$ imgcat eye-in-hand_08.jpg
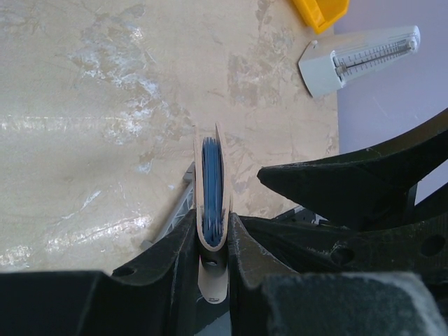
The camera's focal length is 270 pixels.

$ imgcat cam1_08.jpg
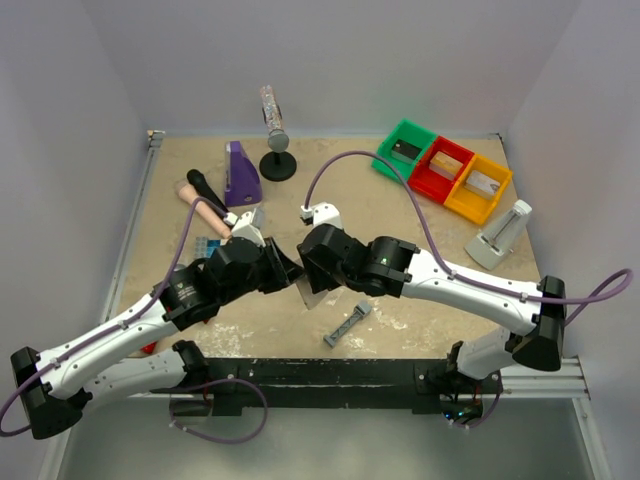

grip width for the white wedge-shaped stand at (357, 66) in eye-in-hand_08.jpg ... 89 mm
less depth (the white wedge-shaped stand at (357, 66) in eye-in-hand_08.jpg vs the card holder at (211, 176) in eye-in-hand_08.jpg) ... the card holder
